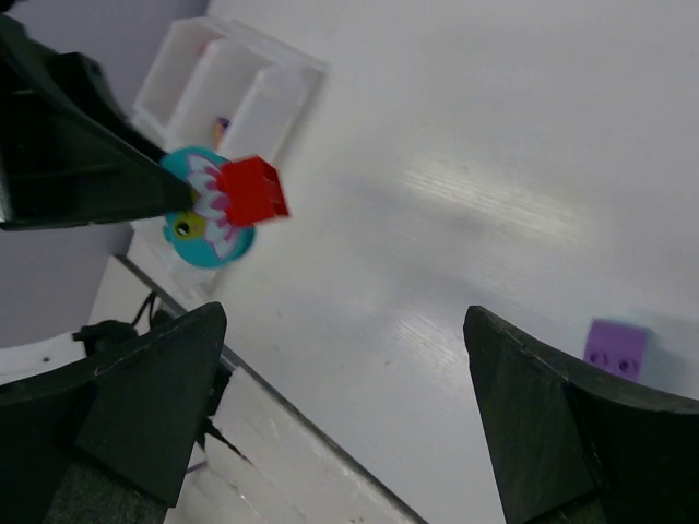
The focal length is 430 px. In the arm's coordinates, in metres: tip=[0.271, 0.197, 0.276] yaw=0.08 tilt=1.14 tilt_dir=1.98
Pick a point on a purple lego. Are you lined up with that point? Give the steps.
Purple lego: pixel (615, 348)
Going straight down, the gripper lands at: (535, 323)
Offset right in the picture ≈ 0.064 m
Offset up in the picture ≈ -0.018 m
Picture right, in the arm's axes = (cos(yaw), sin(yaw)) = (cos(0.08), sin(0.08)) = (0.997, 0.080)
Picture up, in the arm's axes = (-sin(yaw), cos(yaw)) = (-0.080, 0.997)
Move = offset right · picture right + offset up · picture up = 0.064 · (0.997, 0.080) + (-0.018) · (-0.080, 0.997) = (0.065, -0.013) m
Target = tip + move = (0.271, 0.197) + (0.065, -0.013) = (0.336, 0.184) m
Distance to move = √(0.065² + (-0.013)²) = 0.066 m
Lined up (within 0.02 m)? 0.066 ≥ 0.02, so no
